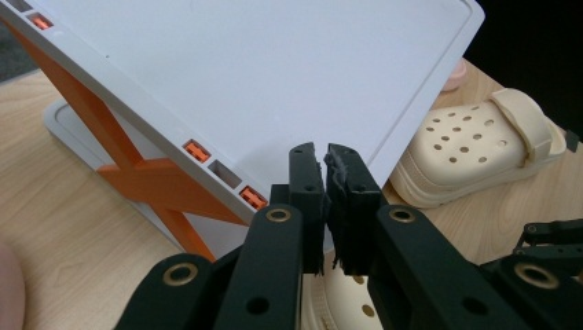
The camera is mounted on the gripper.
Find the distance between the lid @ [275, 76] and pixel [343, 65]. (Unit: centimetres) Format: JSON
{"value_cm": 3.9}
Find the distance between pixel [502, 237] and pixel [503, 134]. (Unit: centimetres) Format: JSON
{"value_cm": 12.4}
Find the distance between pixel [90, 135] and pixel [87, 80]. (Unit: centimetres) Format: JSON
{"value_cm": 18.4}
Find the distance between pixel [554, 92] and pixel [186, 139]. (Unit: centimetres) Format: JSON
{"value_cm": 77.4}
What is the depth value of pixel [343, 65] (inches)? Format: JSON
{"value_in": 6.0}
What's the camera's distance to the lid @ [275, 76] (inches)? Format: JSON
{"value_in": 5.4}
